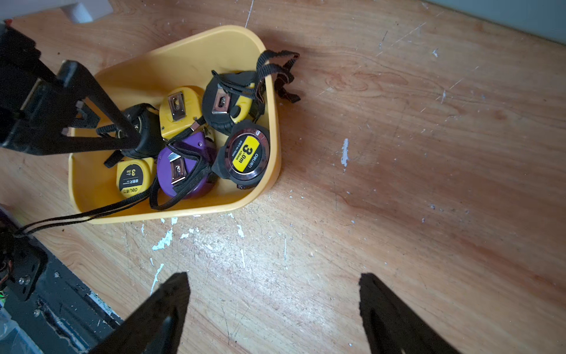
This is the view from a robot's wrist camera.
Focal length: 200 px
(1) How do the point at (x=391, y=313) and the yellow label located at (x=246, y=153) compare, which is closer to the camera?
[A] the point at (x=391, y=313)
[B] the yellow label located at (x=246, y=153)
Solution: [A] the point at (x=391, y=313)
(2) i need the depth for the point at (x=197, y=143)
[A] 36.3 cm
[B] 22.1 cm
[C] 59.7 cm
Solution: [B] 22.1 cm
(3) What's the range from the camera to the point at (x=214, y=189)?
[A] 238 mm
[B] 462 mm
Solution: [A] 238 mm
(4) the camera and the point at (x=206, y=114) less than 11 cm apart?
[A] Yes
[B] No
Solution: [B] No
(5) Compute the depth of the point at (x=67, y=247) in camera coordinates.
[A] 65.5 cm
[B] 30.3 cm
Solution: [B] 30.3 cm
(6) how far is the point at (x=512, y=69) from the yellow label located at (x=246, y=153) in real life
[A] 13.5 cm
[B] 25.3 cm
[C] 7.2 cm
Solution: [B] 25.3 cm
